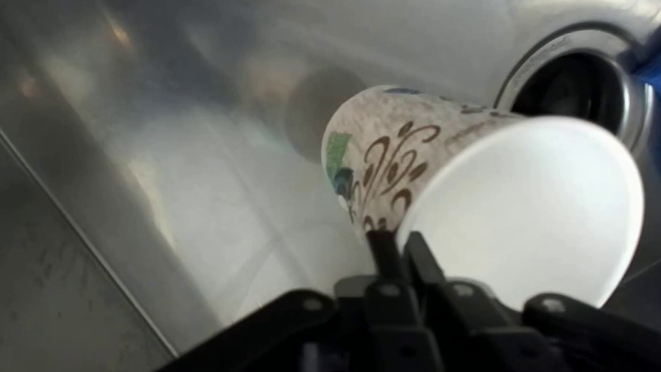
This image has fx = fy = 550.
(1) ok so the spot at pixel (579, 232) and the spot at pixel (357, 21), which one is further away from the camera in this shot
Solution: the spot at pixel (357, 21)
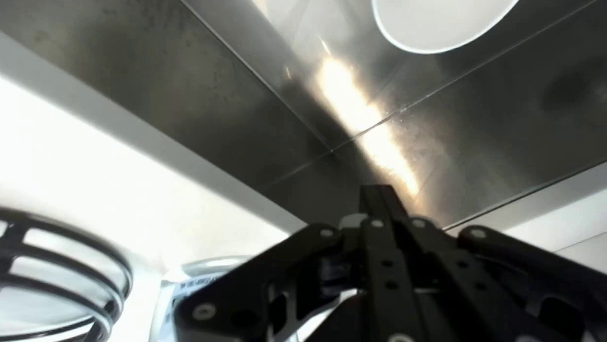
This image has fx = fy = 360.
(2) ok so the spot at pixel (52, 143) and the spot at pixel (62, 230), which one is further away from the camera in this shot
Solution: the spot at pixel (62, 230)
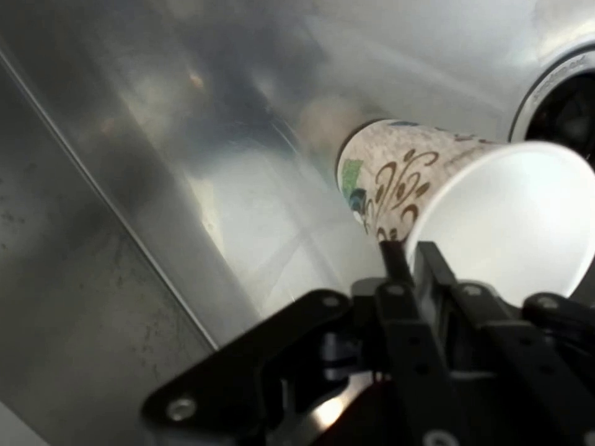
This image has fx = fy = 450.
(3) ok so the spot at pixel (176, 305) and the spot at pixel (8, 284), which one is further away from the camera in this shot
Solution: the spot at pixel (176, 305)
